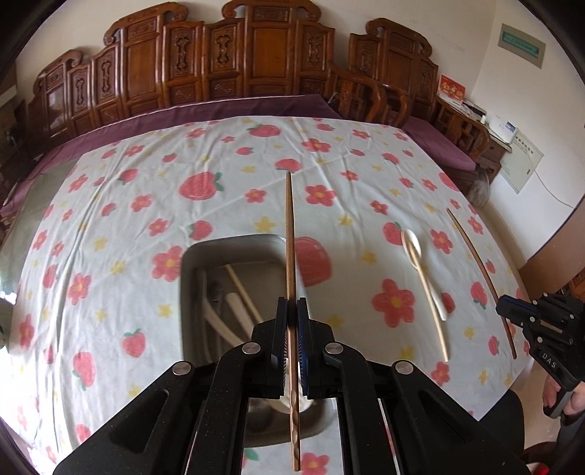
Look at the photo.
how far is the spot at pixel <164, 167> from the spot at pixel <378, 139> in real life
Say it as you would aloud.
five hundred sixty-four millimetres

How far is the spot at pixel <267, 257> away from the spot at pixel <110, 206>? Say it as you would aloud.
three hundred twenty-seven millimetres

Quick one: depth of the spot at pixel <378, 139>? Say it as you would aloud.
five hundred sixty-three millimetres

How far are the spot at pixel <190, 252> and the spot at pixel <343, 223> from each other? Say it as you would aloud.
two hundred twenty-eight millimetres

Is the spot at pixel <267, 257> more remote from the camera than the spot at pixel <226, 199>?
nope

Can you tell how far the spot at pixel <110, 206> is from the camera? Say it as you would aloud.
three hundred seventeen millimetres

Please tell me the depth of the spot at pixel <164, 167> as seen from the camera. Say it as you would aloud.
three hundred eighty-nine millimetres

